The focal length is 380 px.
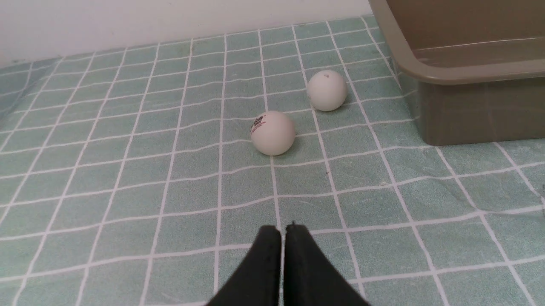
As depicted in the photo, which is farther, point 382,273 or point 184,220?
point 184,220

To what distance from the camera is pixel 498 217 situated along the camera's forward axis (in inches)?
10.83

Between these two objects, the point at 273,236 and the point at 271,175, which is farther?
the point at 271,175

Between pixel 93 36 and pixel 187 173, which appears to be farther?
pixel 93 36

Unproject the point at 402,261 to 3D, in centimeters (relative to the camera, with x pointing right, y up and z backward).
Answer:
(8.5, -6.9, -25.8)

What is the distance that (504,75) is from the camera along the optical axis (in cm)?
24.8

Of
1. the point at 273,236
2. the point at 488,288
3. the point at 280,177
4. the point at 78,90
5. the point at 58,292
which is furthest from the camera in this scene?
the point at 78,90

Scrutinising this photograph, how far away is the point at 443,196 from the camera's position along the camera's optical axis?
11.57 inches

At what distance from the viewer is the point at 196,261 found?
10.82 inches

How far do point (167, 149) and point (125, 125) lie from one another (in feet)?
0.238

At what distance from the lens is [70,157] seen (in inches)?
14.91

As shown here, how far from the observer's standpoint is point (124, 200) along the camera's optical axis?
0.328 m

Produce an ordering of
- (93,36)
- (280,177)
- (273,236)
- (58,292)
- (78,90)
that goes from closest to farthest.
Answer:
(273,236) → (58,292) → (280,177) → (78,90) → (93,36)

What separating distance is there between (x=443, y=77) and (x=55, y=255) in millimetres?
306

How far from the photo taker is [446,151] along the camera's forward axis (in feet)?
1.078

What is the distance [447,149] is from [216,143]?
0.684ft

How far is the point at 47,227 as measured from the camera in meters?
0.313

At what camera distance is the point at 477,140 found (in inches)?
12.70

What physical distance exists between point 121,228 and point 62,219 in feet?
0.185

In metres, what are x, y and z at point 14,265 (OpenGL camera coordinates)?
(-0.195, -0.081, -0.288)

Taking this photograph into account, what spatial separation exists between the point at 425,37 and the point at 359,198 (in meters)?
0.239

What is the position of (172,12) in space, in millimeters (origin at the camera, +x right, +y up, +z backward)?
(-140, 201, -530)

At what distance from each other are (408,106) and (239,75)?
199 millimetres
